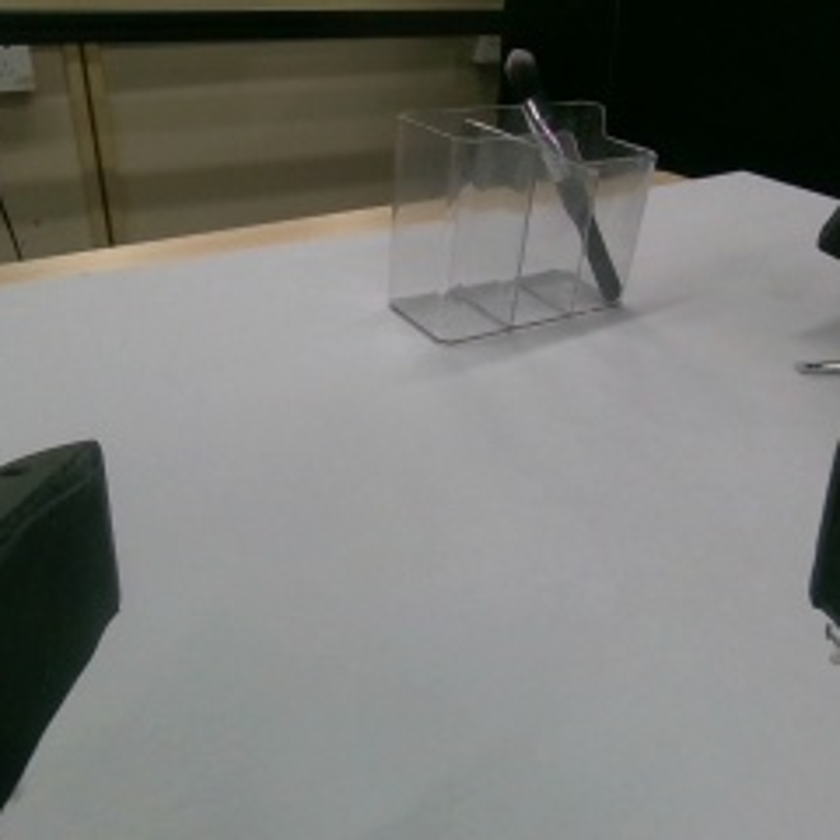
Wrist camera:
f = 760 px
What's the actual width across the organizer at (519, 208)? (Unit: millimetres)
Around 130 millimetres.
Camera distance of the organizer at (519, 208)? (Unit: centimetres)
Around 35.6 centimetres.
